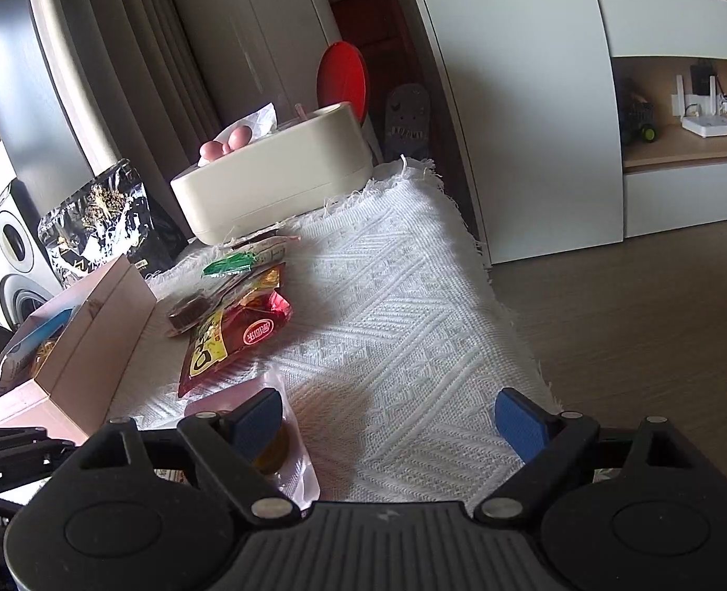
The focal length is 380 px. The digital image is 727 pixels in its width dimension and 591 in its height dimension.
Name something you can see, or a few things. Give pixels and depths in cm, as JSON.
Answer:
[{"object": "cloth", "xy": [383, 304], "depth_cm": 24.1}, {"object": "pink box", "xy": [84, 345], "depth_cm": 25.2}, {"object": "black foil bag", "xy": [100, 220], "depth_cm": 44.7}]

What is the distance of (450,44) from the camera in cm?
76.9

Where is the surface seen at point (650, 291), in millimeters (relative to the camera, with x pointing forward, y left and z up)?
(820, -750, 13)

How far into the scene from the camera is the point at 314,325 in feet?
0.817

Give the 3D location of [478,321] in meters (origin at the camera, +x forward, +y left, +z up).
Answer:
(0.198, -0.060, -0.014)

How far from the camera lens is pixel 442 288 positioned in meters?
0.233

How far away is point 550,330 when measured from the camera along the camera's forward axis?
86.0cm

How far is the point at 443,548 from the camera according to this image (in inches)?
1.87

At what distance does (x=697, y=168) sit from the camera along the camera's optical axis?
785 mm

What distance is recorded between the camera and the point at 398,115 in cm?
101.6

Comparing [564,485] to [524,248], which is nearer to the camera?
[564,485]

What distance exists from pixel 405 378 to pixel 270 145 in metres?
0.310

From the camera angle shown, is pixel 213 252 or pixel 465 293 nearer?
pixel 465 293

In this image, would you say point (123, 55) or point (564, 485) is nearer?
point (564, 485)

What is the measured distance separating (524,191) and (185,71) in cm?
88.7

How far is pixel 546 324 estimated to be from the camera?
880 millimetres

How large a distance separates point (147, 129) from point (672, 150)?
133.4cm

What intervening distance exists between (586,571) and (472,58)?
984 mm
